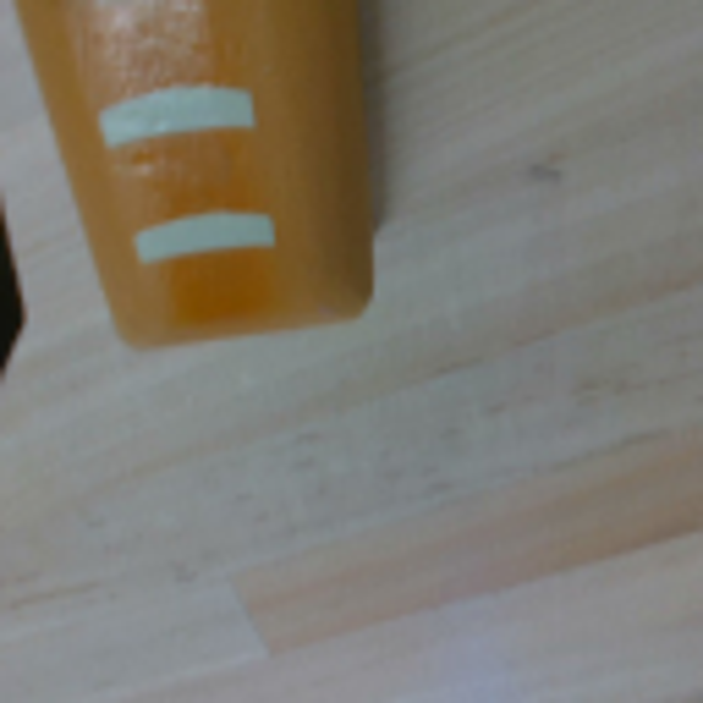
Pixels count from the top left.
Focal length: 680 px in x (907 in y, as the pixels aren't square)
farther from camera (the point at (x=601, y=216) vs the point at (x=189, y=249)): point at (x=601, y=216)
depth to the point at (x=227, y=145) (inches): 3.7
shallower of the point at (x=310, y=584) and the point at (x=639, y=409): point at (x=639, y=409)
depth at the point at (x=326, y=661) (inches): 8.8
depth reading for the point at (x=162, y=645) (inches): 8.4
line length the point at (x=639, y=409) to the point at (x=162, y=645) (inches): 5.9
